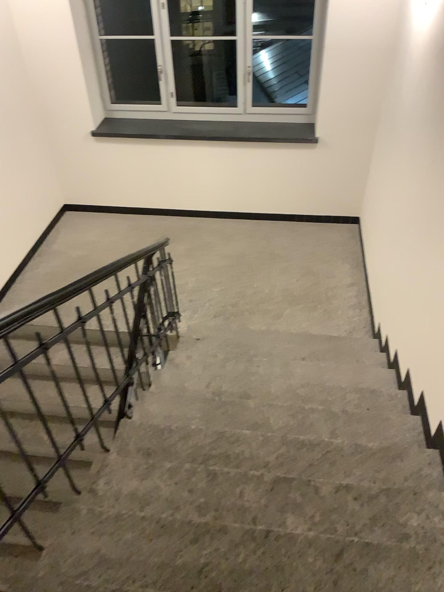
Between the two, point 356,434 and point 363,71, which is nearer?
point 356,434

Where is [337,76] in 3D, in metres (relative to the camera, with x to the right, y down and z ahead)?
(1.08, -1.98, 4.53)

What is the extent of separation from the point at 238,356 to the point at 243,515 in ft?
5.61

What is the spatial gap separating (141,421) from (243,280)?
248 centimetres

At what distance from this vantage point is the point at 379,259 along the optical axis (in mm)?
3676

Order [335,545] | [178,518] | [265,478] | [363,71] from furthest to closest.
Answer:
[363,71], [265,478], [178,518], [335,545]

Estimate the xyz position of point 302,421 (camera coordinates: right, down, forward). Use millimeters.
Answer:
(440, 705, 2631)

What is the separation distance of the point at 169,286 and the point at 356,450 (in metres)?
1.85

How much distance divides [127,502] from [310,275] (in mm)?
3333

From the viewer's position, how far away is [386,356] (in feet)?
11.1

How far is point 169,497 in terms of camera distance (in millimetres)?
2000

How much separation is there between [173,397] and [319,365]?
1.11 metres

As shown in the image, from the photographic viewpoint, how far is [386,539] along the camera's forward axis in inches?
70.5

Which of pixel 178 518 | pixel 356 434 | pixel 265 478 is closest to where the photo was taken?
pixel 178 518

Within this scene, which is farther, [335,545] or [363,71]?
[363,71]

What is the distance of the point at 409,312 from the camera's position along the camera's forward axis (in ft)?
10.3

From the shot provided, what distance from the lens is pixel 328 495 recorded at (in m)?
2.04

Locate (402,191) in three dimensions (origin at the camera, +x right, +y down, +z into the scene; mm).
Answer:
(1262, -680, 3404)

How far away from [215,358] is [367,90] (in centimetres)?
297

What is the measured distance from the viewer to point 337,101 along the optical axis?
4707 mm

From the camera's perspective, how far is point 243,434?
2.49 meters

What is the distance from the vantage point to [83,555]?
5.61 feet
